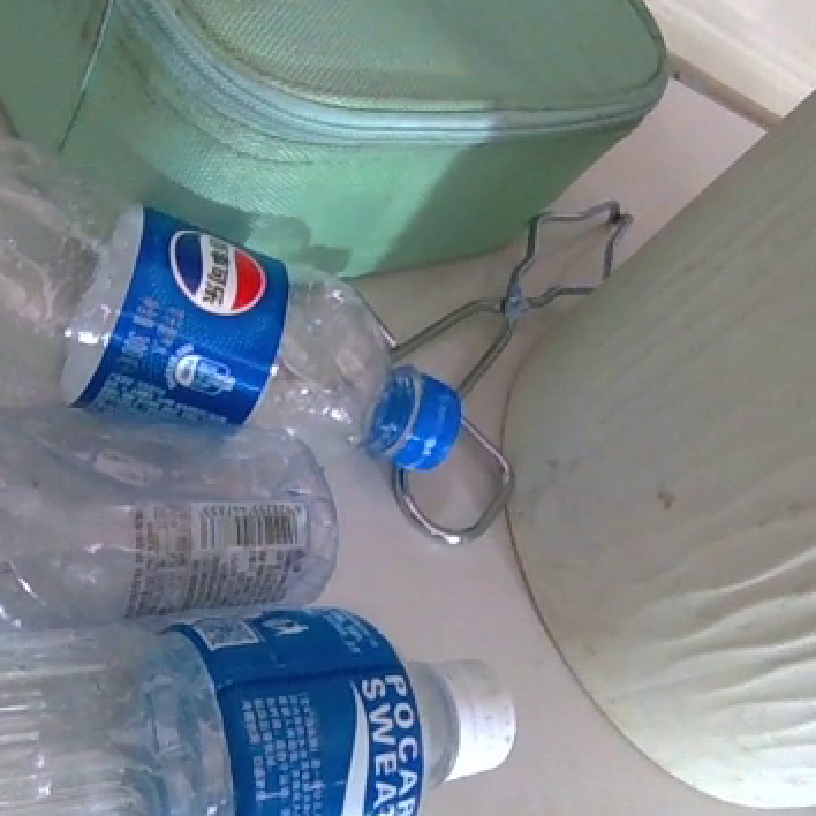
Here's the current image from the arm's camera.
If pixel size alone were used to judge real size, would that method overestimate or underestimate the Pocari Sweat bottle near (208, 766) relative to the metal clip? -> overestimate
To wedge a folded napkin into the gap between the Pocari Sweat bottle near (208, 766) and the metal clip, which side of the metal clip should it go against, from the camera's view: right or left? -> left
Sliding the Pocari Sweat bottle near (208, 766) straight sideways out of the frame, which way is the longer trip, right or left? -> right
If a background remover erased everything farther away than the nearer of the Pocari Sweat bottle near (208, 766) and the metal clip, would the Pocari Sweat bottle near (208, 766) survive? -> yes
